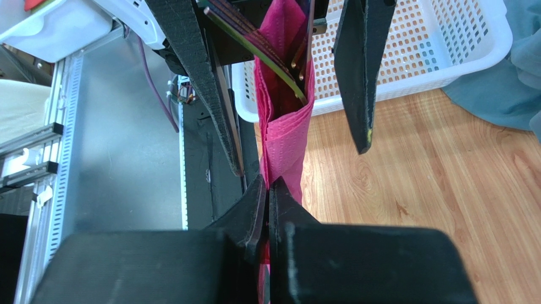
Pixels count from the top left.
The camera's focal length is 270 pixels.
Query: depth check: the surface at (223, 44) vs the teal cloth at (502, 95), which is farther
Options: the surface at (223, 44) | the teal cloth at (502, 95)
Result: the teal cloth at (502, 95)
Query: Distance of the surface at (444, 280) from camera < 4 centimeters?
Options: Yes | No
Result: Yes
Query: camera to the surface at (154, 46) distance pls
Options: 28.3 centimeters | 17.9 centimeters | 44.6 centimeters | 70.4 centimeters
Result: 44.6 centimeters
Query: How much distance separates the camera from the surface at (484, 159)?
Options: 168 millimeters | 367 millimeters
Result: 367 millimeters
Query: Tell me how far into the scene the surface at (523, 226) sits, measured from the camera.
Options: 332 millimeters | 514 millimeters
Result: 332 millimeters
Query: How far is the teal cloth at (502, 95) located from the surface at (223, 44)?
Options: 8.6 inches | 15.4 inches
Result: 15.4 inches
